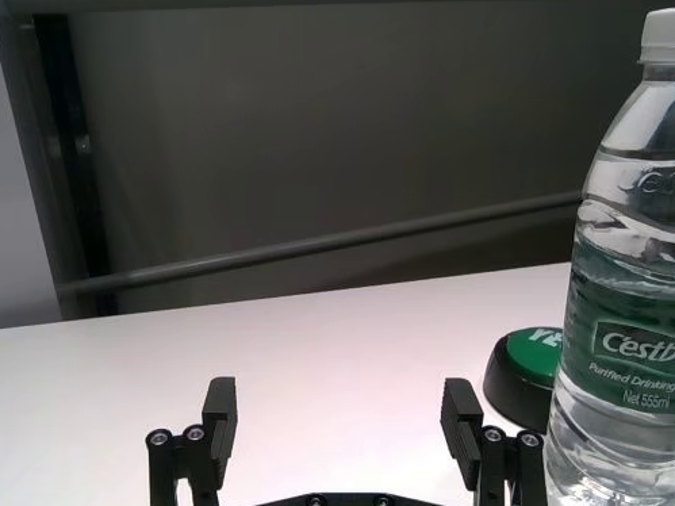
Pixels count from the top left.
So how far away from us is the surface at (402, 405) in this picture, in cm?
about 33.8 centimeters
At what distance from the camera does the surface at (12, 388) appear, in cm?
about 37.0 centimeters
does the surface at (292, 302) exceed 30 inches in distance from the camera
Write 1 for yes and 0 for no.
0
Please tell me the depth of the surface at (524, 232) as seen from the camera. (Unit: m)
about 1.163 meters
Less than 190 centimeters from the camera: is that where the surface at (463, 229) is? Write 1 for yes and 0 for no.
1
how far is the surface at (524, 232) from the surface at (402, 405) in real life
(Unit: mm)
about 911 millimeters
